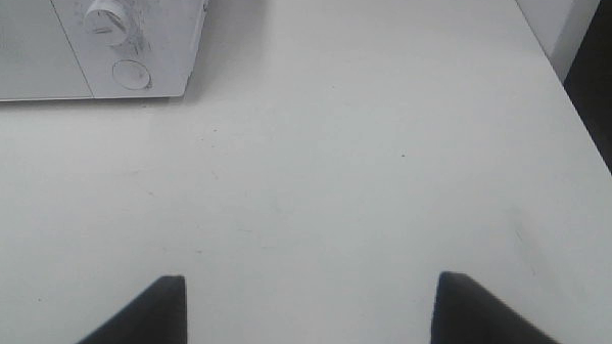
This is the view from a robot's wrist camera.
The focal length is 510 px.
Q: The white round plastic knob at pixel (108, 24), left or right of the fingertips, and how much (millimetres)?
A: Left: 164 millimetres.
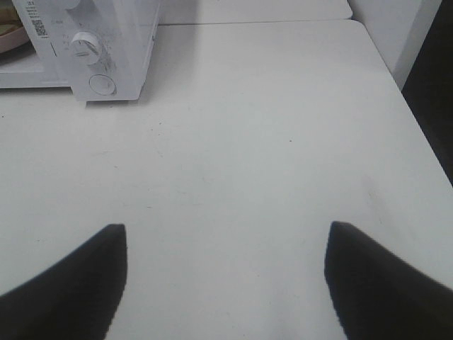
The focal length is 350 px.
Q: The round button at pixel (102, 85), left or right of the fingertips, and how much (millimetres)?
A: Left: 166 millimetres.
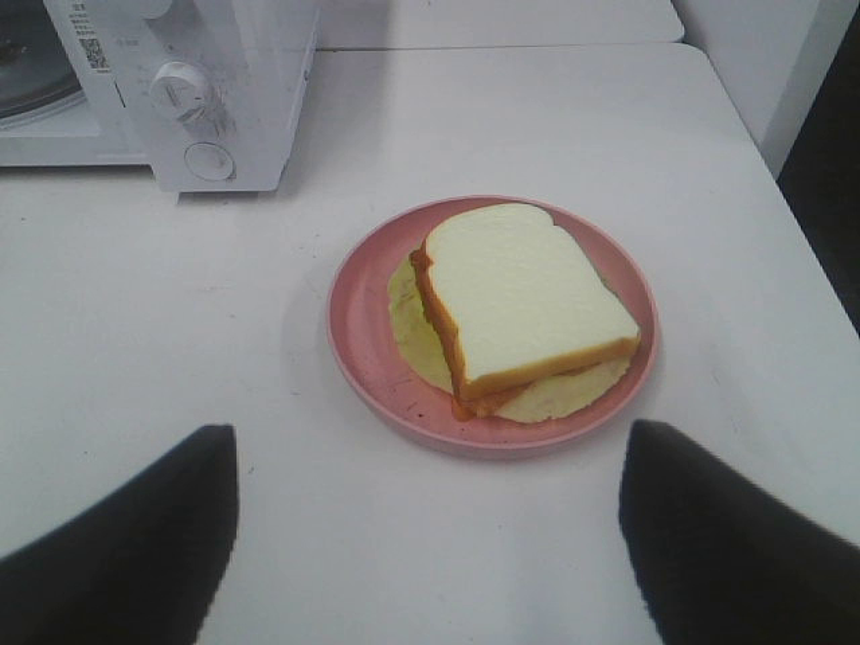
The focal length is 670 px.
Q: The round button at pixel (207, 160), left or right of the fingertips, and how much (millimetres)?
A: Left: 158 millimetres.
